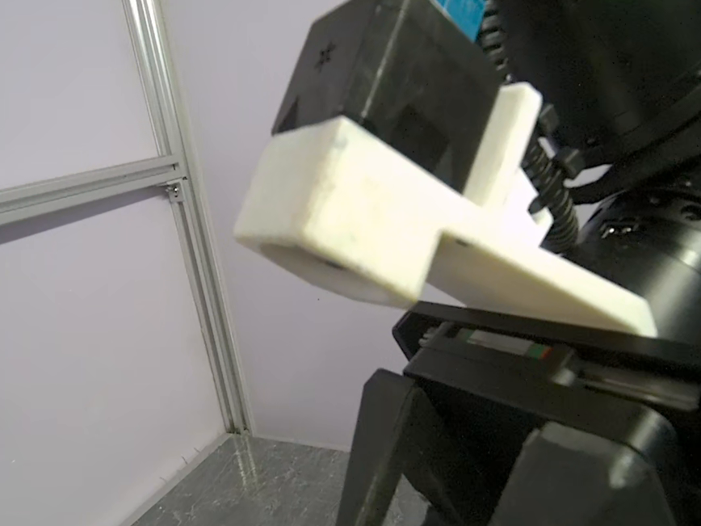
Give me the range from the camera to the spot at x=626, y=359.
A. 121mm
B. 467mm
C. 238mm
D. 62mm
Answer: A
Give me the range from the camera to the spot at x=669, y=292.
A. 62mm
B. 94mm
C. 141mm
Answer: C
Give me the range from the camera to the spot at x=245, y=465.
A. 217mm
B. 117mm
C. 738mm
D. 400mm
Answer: C
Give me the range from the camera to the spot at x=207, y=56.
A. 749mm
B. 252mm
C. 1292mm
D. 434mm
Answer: A
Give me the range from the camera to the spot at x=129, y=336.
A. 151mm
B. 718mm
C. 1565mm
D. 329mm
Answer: B
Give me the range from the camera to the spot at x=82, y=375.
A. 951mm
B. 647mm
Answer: B
